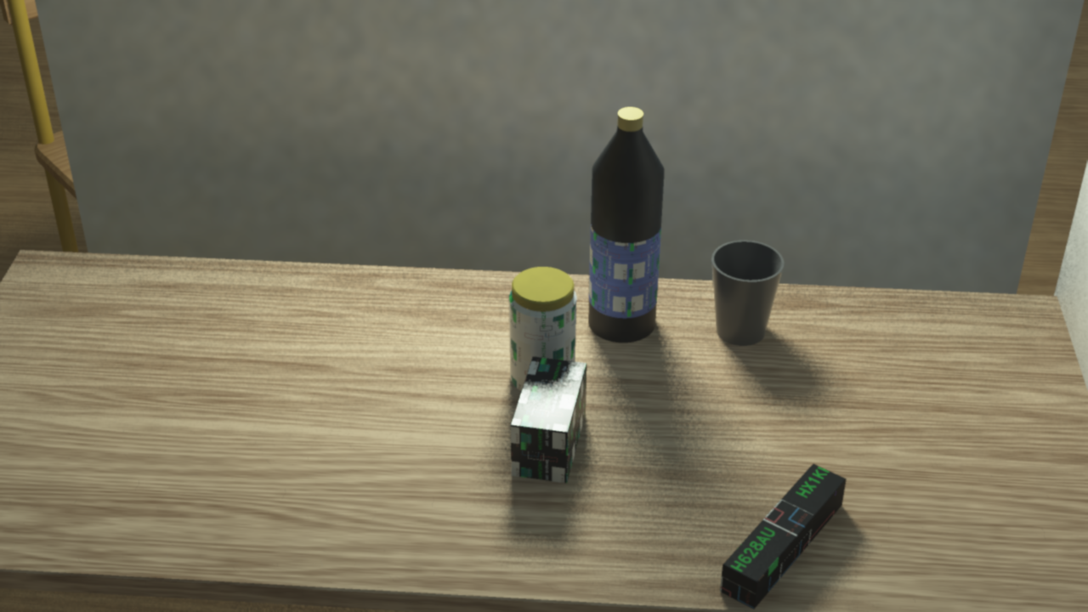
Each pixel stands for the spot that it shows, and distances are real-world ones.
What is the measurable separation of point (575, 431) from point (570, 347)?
11.8 cm

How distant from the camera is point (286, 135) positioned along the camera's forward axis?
2.293 meters

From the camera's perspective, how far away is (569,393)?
1781 mm

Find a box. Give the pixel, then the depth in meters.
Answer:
(548, 420), 1.744 meters

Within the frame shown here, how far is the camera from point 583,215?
7.675 ft

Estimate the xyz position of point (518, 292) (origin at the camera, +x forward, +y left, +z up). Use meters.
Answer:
(1.824, 0.031, 0.016)

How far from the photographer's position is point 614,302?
1.948 meters

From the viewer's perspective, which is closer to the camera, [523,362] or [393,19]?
[523,362]

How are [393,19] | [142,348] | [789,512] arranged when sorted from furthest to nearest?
[393,19] > [142,348] > [789,512]

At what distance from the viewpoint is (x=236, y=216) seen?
2386 mm

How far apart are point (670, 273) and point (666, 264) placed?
1.7 cm

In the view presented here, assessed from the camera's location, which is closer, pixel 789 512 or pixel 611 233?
pixel 789 512

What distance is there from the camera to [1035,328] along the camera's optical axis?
2.011 metres

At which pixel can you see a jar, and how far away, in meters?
(541, 319), 1.820 meters

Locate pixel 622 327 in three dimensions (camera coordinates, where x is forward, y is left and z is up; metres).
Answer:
(1.970, -0.100, -0.028)

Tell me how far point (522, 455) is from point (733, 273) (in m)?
0.413

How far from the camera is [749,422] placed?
1.861 m

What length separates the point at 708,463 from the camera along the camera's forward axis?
180.3 centimetres

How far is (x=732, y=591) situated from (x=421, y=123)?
3.052 feet
